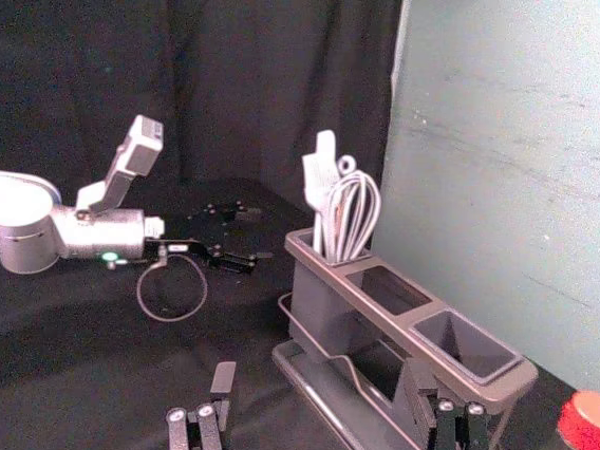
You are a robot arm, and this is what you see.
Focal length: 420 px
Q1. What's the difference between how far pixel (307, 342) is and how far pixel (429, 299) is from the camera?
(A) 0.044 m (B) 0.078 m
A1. (B) 0.078 m

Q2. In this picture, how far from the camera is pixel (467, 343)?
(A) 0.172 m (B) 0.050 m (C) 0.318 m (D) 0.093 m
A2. (C) 0.318 m

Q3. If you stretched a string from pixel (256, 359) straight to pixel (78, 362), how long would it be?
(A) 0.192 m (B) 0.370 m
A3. (A) 0.192 m

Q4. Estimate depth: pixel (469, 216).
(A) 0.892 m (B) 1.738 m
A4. (A) 0.892 m

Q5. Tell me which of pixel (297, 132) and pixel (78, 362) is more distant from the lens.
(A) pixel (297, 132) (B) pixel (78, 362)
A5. (A) pixel (297, 132)

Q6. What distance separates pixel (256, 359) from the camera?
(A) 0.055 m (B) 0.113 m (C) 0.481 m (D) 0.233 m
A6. (C) 0.481 m

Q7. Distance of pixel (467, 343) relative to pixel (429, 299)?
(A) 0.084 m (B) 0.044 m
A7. (B) 0.044 m

